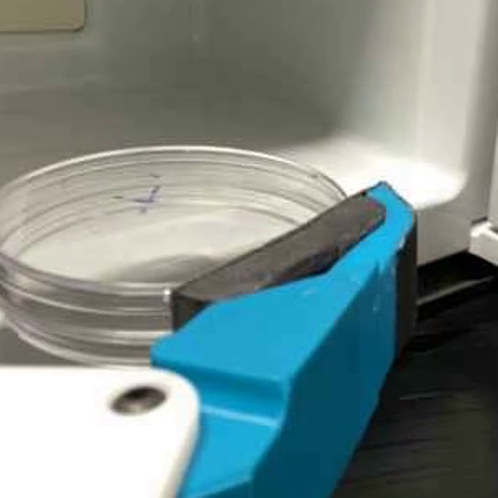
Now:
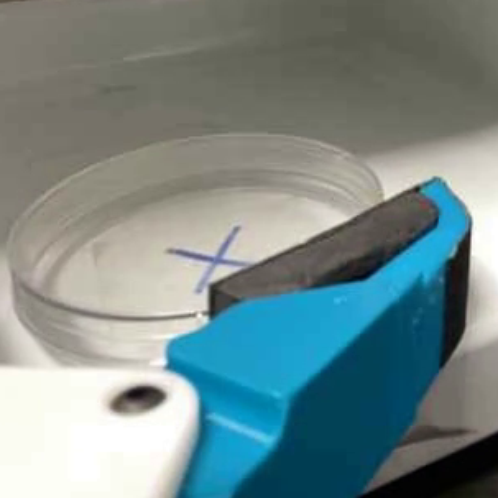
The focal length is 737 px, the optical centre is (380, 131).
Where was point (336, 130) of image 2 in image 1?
[210, 138]
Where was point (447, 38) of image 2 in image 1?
[290, 81]
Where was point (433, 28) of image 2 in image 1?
[278, 74]
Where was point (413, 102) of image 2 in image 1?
[265, 124]
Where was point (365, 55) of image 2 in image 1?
[225, 94]
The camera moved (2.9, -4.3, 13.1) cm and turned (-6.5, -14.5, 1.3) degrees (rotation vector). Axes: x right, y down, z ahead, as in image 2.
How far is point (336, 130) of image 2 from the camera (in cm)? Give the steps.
In image 1: (210, 138)
Lens distortion: small
Without the rotation = (210, 138) rotated by (6.5, 14.5, -1.3) degrees = (398, 56)
Parallax in y = 56 − 130 = -74 px
Pixels from centre = 56 − 131 = -75 px
Depth = (focal length × move down − pixels from centre × move ahead) ÷ parallax = (737 × (-4.3) − (-75) × 13.1) ÷ (-74) = (-3169.1 − (-982.5)) ÷ (-74) = -2186.6 ÷ (-74) = 29.5 cm
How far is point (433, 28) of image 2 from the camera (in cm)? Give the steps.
In image 1: (278, 74)
Lens distortion: small
Without the rotation = (278, 74) rotated by (6.5, 14.5, -1.3) degrees = (463, -11)
Parallax in y = -11 − 28 = -39 px
Pixels from centre = -11 − 131 = -142 px
Depth = (focal length × move down − pixels from centre × move ahead) ÷ parallax = (737 × (-4.3) − (-142) × 13.1) ÷ (-39) = (-3169.1 − (-1860.2)) ÷ (-39) = -1308.9 ÷ (-39) = 33.6 cm
